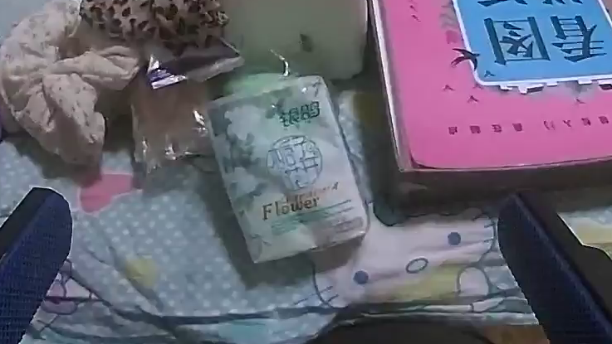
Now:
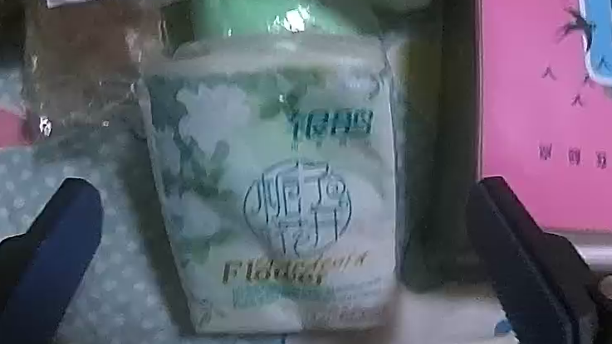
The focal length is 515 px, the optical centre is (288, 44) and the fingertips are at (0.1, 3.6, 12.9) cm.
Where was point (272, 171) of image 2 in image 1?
[276, 143]
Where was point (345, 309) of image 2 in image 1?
[336, 223]
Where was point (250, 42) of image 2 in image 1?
[255, 87]
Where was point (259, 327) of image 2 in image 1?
[292, 249]
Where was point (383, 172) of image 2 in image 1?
[332, 134]
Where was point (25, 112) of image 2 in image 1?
[133, 172]
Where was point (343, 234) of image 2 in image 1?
[321, 172]
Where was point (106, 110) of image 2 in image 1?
[187, 147]
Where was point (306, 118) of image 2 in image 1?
[288, 114]
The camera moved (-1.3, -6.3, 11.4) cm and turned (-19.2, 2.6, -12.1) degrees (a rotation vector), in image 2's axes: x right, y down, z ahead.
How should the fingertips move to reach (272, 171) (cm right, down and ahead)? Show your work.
In image 1: (276, 143)
Lens distortion: small
With the camera's turn undone = (276, 143) rotated by (19.2, -2.6, 12.1) degrees = (251, -37)
Parallax in y = -37 - 171 = -208 px
Pixels from centre = -37 - 44 = -81 px
Depth = (focal length × move down - pixels from centre × move ahead) / parallax = (515 × (-6.3) - (-81) × 11.4) / (-208) = (-3244.5 - (-923.4)) / (-208) = -2321.1 / (-208) = 11.2 cm
Right of the camera = (x - centre x) × depth / focal length = (272 - 288) × 11.2 / 515 = -0.3 cm
Down from the camera = (y - centre y) × depth / focal length = (171 - 44) × 11.2 / 515 = 2.8 cm
Offset = (right, down, depth) - fingertips = (-0.3, 2.8, 11.2) - (0.1, 3.6, 12.9) = (-0.4, -0.8, -1.7) cm
Between the fingers? maybe
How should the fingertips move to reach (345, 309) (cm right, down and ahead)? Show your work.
In image 1: (336, 223)
Lens distortion: large, but it mostly cancels out here
With the camera's turn undone = (336, 223) rotated by (19.2, -2.6, 12.1) degrees = (292, 48)
Parallax in y = 48 - 309 = -261 px
Pixels from centre = 48 - 44 = 4 px
Depth = (focal length × move down - pixels from centre × move ahead) / parallax = (515 × (-6.3) - 4 × 11.4) / (-261) = (-3244.5 - 45.6) / (-261) = -3290.1 / (-261) = 12.6 cm
Right of the camera ≈ 1.5 cm
Down from the camera ≈ 7.2 cm
Offset = (right, down, depth) - fingertips = (1.5, 7.2, 12.6) - (0.1, 3.6, 12.9) = (1.4, 3.6, -0.3) cm
Between the fingers? no
